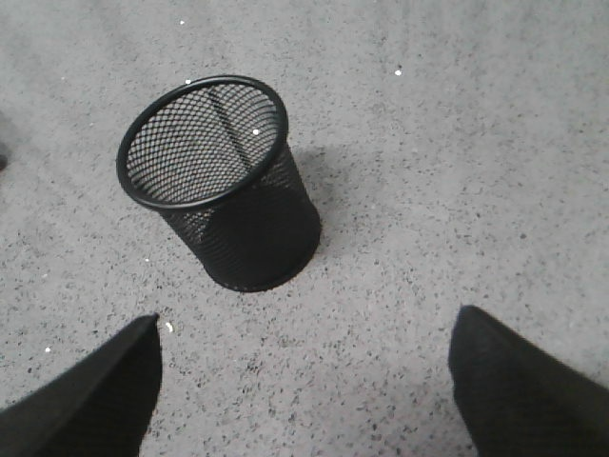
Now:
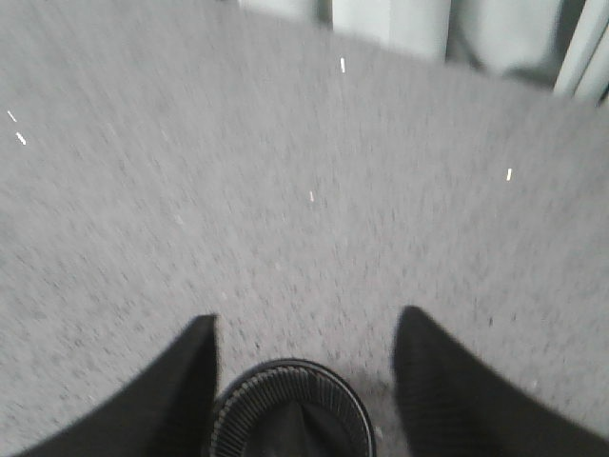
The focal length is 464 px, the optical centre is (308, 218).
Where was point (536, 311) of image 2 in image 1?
[439, 45]
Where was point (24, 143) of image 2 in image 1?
out of view
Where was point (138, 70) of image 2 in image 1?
[27, 44]
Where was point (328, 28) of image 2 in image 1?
out of view
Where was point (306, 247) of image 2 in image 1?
hidden
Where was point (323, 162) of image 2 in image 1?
[213, 32]
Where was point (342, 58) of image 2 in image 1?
out of view
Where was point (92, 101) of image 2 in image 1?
out of view
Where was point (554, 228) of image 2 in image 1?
out of view
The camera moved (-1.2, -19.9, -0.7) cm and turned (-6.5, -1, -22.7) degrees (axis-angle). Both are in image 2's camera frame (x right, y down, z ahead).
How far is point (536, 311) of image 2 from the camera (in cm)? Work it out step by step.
Match in image 1: (439, 45)
Lens distortion: small
Corrected for the turn = (439, 45) rotated by (6.5, 1, 22.7) degrees = (524, 53)
Disparity in y = 53 - 311 = -258 px
Pixels from centre = 53 - 218 = -165 px
Depth = (focal length * move down - pixels from centre * move ahead) / disparity = (464 * (-19.9) - (-165) * (-0.7)) / (-258) = (-9233.6 - 115.5) / (-258) = -9349.1 / (-258) = 36.2 cm
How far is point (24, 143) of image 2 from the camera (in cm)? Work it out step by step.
Match in image 1: out of view, so can't triangulate
Depth: about 46.2 cm
